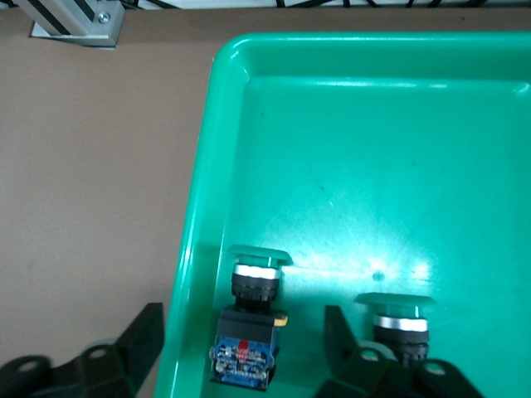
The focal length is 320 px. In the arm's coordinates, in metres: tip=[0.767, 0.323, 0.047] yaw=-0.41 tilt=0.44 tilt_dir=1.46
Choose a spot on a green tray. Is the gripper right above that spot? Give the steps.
Green tray: pixel (366, 155)
Where the gripper would land: (253, 315)
Offset right in the image ≈ 0.078 m
Offset up in the image ≈ 0.107 m
Image right, in the arm's axes = (cos(yaw), sin(yaw)) = (cos(-0.41), sin(-0.41)) = (0.917, -0.399)
Image up, in the arm's axes = (-sin(yaw), cos(yaw)) = (0.399, 0.917)
Move = offset right · image right + offset up · image up = 0.078 · (0.917, -0.399) + 0.107 · (0.399, 0.917) = (0.114, 0.067) m
Target = tip + move = (0.767, 0.323) + (0.114, 0.067) = (0.881, 0.390) m
Length of the move = √(0.114² + 0.067²) = 0.132 m
Lined up (within 0.02 m)? 0.132 ≥ 0.02, so no
